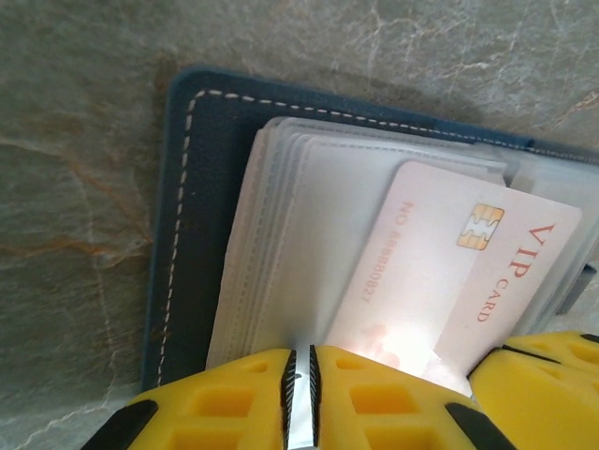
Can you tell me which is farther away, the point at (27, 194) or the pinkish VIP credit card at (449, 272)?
the pinkish VIP credit card at (449, 272)
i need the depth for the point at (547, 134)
11.6 cm
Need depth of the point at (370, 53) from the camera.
7.4 cm
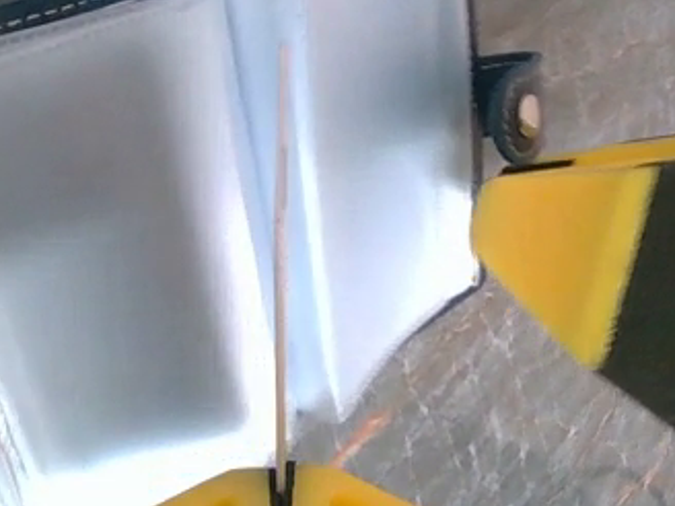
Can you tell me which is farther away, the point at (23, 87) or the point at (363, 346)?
the point at (363, 346)
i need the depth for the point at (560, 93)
24.7 cm
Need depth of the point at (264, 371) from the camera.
16.5 cm
